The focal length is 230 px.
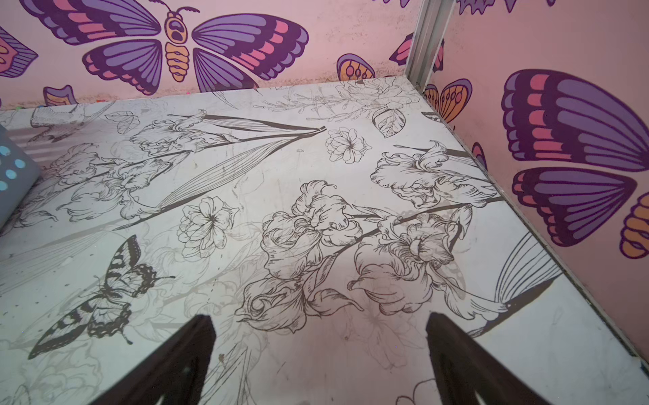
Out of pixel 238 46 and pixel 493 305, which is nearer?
pixel 493 305

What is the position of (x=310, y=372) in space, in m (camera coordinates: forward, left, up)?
(0.147, 0.006, -0.105)

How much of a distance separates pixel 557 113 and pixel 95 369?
428 millimetres

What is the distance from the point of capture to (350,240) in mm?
204

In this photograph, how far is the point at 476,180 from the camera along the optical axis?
24.6cm

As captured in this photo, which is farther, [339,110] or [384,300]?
[339,110]

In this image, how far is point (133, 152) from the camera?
27.9 cm

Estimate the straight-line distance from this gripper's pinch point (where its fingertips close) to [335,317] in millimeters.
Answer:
78

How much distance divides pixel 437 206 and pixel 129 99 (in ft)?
1.498

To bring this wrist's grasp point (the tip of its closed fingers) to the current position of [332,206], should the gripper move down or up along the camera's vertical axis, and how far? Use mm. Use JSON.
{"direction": "up", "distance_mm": 45}

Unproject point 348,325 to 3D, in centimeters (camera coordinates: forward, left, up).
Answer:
(16.3, -2.1, -8.4)

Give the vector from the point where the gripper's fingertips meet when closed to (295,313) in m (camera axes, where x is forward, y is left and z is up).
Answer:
(0.073, 0.018, -0.028)

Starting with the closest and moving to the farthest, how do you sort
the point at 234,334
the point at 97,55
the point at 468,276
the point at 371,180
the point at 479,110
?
the point at 234,334 → the point at 468,276 → the point at 371,180 → the point at 479,110 → the point at 97,55

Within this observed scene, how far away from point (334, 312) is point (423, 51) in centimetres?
41.1

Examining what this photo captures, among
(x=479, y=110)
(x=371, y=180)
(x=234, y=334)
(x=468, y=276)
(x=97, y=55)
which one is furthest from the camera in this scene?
(x=97, y=55)

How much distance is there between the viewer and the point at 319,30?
1.172 ft

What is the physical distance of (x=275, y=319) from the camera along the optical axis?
0.166m

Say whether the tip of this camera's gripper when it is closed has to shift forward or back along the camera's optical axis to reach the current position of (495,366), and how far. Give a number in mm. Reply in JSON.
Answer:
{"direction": "back", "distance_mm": 30}

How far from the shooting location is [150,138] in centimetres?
29.4

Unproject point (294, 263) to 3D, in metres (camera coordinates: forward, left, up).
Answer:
(0.192, 0.021, -0.050)

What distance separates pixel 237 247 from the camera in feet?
0.659

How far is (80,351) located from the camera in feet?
0.506

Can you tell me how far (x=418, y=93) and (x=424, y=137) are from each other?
0.101m

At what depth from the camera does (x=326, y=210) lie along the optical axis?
22.4 cm

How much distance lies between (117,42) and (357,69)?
37.2cm

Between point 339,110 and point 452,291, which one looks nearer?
point 452,291

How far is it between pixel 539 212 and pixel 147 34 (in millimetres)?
557
